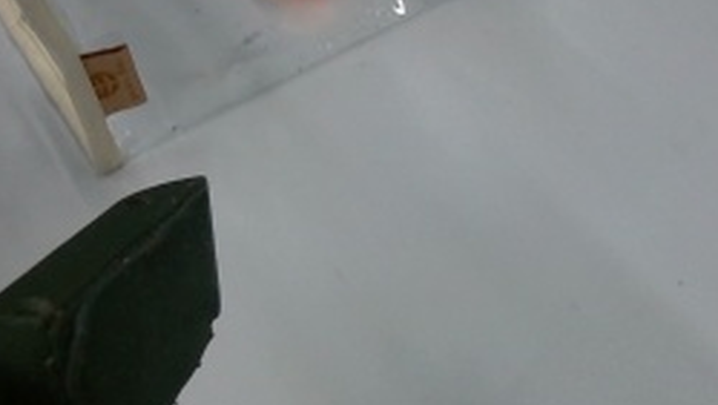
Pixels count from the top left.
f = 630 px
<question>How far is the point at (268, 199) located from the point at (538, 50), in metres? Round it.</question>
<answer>0.15 metres</answer>
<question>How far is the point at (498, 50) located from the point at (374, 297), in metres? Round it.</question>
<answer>0.14 metres</answer>
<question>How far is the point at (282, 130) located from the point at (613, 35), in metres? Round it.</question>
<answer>0.17 metres</answer>
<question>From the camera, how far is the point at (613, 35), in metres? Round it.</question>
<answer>0.31 metres</answer>
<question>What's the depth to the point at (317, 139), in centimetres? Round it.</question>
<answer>28 centimetres</answer>
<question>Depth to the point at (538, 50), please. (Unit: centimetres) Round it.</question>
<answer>30 centimetres</answer>
